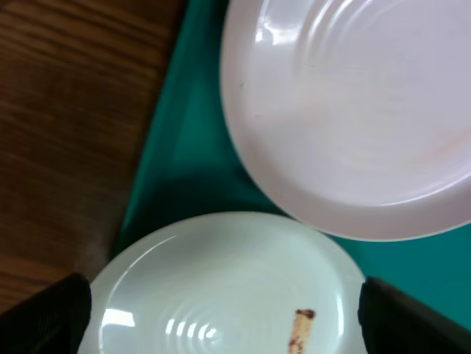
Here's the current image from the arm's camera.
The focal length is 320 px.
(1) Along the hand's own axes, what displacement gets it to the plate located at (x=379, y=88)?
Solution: Right 8.2 cm / up 4.1 cm / forward 10.1 cm
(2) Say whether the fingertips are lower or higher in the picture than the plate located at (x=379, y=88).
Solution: Lower
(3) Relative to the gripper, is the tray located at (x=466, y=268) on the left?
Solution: No
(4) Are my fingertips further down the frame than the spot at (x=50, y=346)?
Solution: No
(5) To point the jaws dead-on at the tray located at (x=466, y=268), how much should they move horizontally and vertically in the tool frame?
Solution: Right 16.6 cm / down 7.8 cm
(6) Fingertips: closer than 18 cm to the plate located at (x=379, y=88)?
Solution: Yes
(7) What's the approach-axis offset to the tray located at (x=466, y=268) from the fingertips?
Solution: About 9.6 cm
